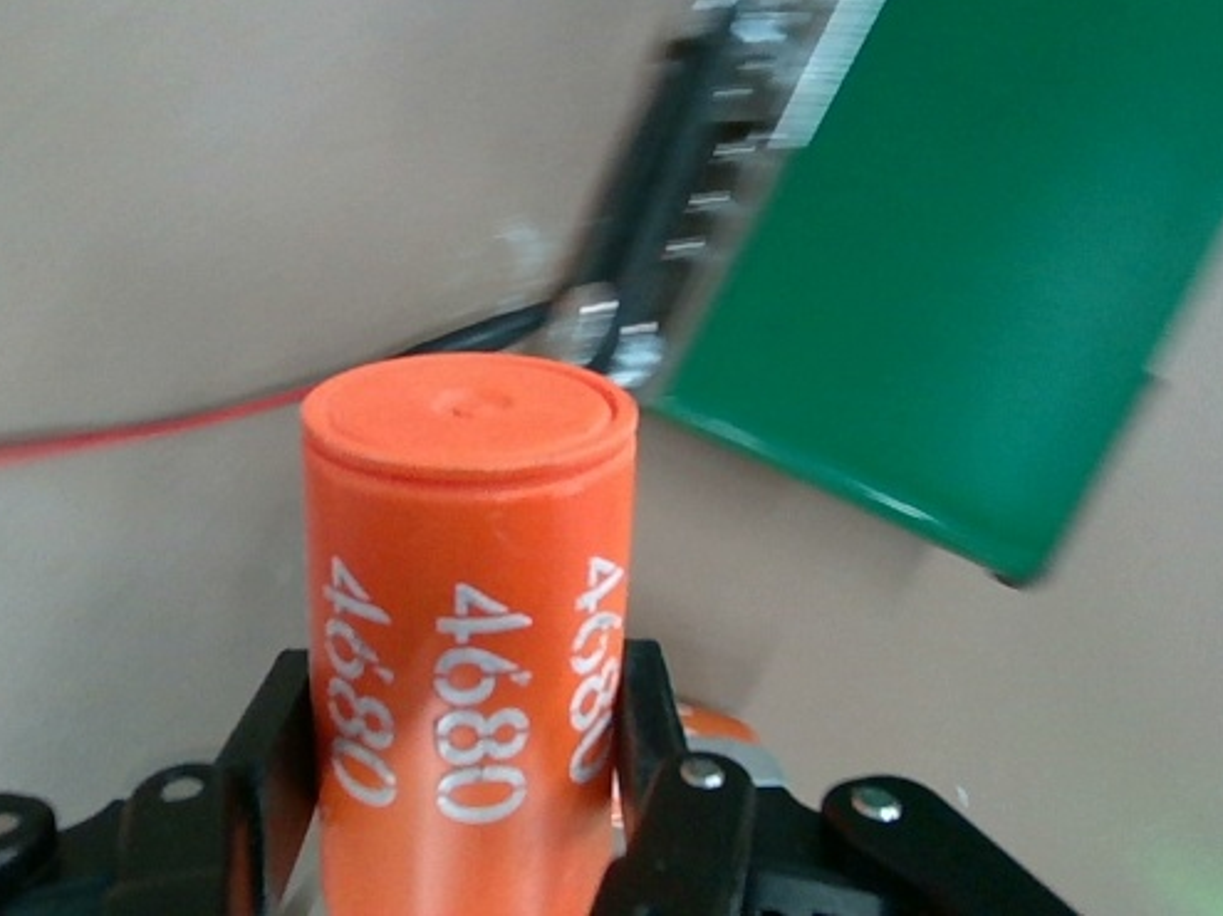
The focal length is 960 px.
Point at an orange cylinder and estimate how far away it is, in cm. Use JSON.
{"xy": [469, 476], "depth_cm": 11.2}
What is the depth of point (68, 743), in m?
0.305
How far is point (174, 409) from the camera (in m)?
0.292
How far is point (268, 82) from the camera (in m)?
0.280
